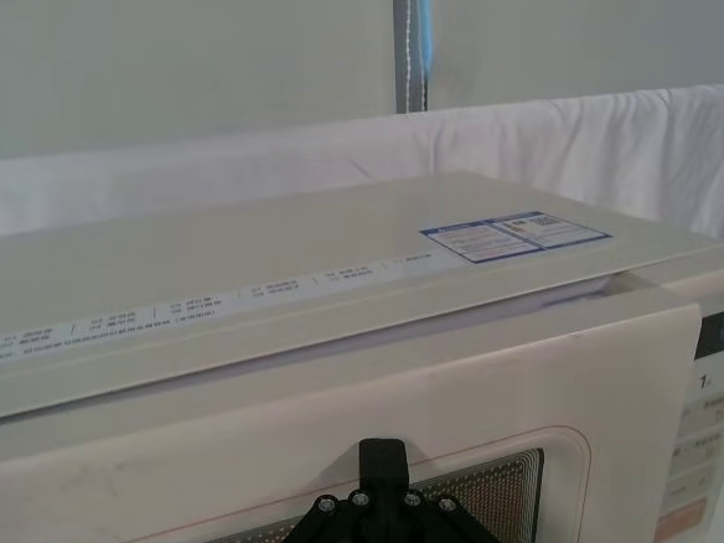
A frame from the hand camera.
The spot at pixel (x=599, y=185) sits 26.2 in from the camera.
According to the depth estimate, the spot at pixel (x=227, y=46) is 27.0 in from the camera.
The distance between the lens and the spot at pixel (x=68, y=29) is 24.3 in.
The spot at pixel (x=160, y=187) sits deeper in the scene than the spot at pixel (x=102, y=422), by 11.8 in.
